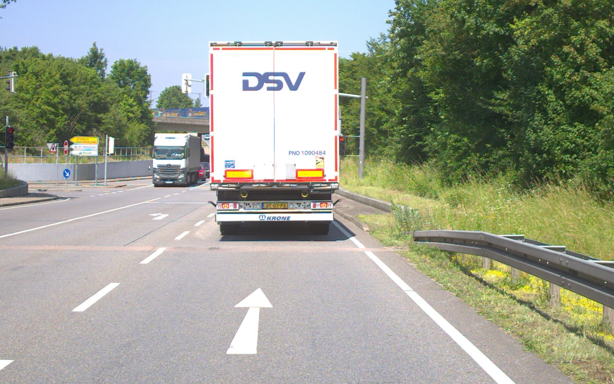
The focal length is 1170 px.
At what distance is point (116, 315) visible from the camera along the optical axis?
38.5 feet

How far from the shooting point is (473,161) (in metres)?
39.0

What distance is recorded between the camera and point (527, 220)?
24.5 m

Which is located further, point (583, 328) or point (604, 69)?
point (604, 69)

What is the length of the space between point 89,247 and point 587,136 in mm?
12420

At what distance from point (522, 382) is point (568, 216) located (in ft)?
50.0

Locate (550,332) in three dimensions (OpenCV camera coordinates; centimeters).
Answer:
(219, 125, 1051)

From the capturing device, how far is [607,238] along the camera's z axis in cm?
1870

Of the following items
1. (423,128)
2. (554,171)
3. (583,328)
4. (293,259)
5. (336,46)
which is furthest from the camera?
(423,128)

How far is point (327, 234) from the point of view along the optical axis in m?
25.7

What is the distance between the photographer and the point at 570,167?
2805 cm

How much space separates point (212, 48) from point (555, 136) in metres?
10.1

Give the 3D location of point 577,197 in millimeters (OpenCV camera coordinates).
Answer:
(5783, 120, 25015)

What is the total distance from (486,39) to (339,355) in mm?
27120

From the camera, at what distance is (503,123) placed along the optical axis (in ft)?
125

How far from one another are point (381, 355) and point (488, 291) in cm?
489

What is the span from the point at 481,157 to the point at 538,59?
314 inches

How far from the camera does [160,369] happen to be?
8.69 m

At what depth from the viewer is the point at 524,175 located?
34.2 meters

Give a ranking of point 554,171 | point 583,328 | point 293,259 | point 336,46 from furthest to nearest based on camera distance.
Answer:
point 554,171 → point 336,46 → point 293,259 → point 583,328

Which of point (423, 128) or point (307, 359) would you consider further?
point (423, 128)

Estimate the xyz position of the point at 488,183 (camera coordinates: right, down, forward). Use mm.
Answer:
(5725, -254, 36873)
